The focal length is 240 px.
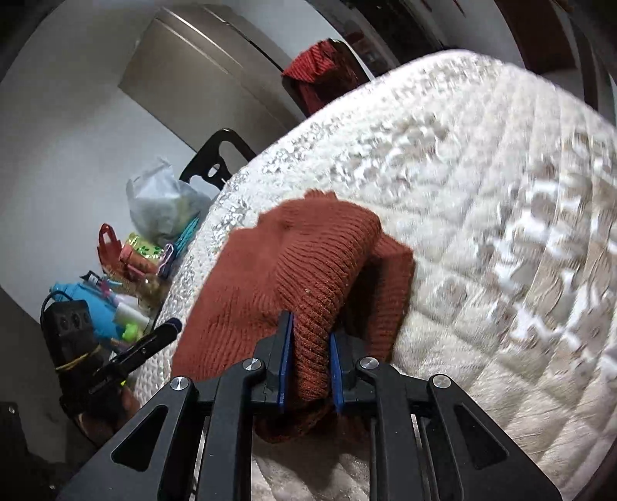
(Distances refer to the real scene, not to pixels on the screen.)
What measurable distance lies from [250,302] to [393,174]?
0.550 ft

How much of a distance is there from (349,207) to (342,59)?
967 mm

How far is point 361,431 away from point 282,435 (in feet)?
0.13

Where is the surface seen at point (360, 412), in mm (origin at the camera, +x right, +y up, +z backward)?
(18, -52, -67)

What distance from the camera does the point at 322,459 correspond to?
0.10 metres

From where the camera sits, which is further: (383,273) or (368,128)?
(368,128)

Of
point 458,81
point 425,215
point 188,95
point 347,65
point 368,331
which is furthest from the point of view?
point 188,95

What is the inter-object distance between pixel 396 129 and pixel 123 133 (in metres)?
1.40

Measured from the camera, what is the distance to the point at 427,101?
0.772 ft

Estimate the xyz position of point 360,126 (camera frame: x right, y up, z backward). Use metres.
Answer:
(0.083, 0.204, -0.317)

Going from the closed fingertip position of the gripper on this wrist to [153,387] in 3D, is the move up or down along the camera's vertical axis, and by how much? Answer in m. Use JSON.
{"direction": "down", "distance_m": 0.189}

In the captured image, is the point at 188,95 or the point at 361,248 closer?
the point at 361,248

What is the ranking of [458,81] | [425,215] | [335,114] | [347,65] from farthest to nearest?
[347,65], [335,114], [458,81], [425,215]

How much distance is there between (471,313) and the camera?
97 millimetres

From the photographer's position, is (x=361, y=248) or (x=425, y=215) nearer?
(x=361, y=248)

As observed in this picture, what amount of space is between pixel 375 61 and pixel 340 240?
320.6cm

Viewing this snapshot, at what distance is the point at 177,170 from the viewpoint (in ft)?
3.73

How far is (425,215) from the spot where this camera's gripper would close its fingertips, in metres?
0.11

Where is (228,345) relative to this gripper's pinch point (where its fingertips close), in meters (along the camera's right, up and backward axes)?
(-0.050, -0.018, -0.007)

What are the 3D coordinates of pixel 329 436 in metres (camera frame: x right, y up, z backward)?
(0.013, -0.101, -0.108)

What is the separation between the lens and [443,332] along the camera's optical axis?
0.340 ft

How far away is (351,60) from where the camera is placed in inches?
27.99

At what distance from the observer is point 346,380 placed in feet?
0.24

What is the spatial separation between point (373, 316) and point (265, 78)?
127.0 centimetres

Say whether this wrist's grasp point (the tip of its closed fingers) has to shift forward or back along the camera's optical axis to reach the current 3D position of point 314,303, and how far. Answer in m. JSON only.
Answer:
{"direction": "back", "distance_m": 0.023}

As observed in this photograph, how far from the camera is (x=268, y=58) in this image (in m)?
1.05

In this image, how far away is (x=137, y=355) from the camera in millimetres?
157
